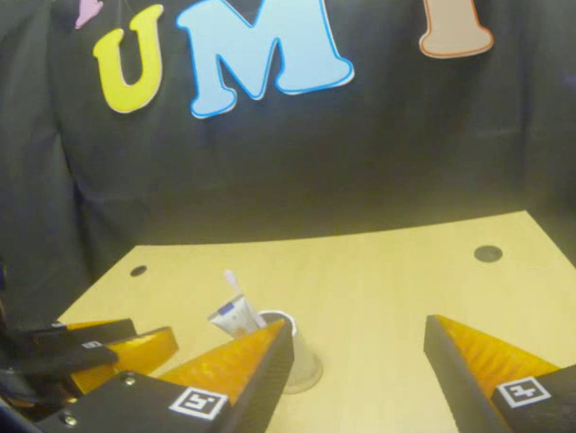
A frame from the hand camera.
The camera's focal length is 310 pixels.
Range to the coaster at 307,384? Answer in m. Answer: 0.345
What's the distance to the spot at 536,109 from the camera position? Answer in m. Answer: 0.420
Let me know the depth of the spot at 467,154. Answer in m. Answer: 0.516
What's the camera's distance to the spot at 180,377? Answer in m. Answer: 0.093
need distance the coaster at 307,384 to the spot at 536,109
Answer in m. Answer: 0.649
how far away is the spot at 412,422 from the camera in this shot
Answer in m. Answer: 0.249
